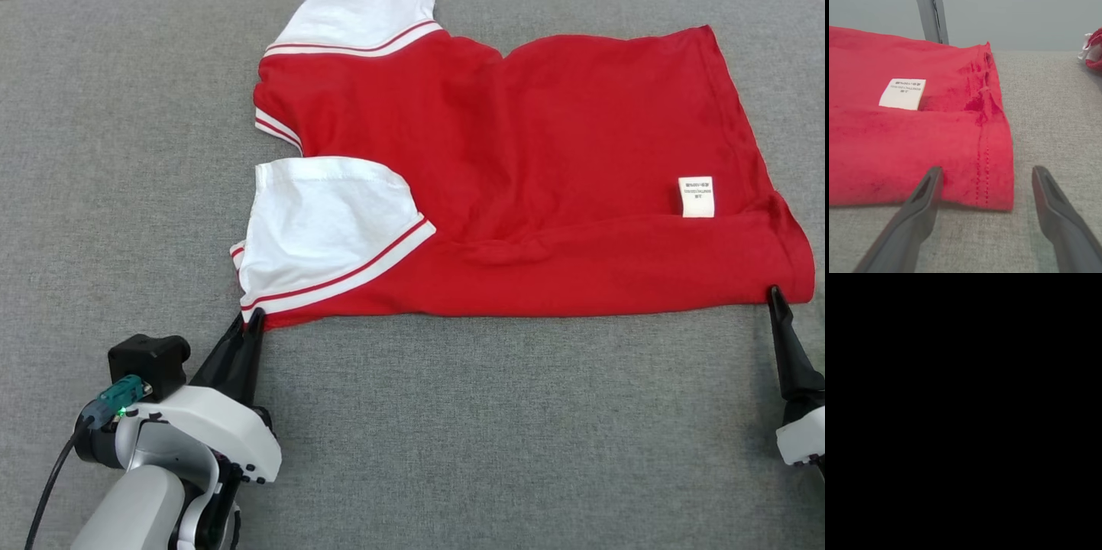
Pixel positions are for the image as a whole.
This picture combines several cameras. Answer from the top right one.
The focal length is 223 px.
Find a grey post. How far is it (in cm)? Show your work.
Pixel: (929, 6)
Endpoints: (918, 10), (943, 6)
Apparent size = √((943 − 918)² + (10 − 6)²) = 25 px
Physical size ≈ 6.6 cm
Depth = focal length × physical size / apparent size = 223 × 6.6 / 25 = 58.9 cm
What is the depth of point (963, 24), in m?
0.577
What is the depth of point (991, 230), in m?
0.104
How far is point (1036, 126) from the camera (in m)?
0.157
